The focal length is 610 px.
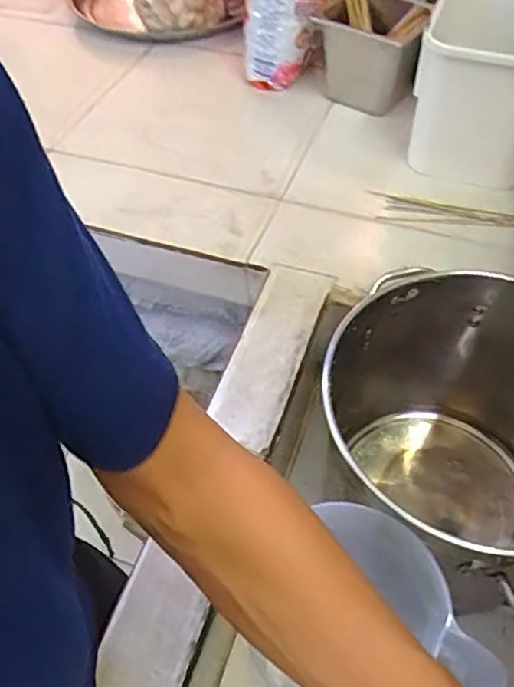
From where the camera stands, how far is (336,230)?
87.5 cm

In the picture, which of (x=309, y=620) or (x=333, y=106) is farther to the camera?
(x=333, y=106)

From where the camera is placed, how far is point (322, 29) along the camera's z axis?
1054 millimetres

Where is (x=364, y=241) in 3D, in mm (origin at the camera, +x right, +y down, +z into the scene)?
(152, -145, 857)

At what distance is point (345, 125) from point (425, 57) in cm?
25.2

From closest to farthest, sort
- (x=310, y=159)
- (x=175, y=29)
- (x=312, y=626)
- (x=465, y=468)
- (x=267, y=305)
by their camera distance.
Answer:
(x=312, y=626) < (x=267, y=305) < (x=465, y=468) < (x=310, y=159) < (x=175, y=29)

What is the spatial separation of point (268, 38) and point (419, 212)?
1.515 feet

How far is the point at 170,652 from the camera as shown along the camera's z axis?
53.8 centimetres

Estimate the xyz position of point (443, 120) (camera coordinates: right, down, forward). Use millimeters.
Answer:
(278, -333, 894)

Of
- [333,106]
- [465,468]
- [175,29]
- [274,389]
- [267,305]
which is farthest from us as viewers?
[175,29]

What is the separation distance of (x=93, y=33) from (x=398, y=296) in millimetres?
1089

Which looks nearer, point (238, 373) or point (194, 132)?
point (238, 373)

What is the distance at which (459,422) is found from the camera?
0.899 m

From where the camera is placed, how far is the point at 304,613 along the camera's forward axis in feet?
1.054

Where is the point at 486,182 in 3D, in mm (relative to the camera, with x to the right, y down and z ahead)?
(364, -256, 951)

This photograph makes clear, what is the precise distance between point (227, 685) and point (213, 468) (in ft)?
1.616

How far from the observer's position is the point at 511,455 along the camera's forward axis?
2.866ft

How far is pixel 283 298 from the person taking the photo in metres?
0.792

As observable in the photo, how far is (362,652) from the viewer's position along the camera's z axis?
31.9 centimetres

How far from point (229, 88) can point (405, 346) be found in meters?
0.626

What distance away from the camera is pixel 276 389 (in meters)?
0.702

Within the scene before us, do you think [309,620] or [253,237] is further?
[253,237]

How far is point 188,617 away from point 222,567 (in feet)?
0.863
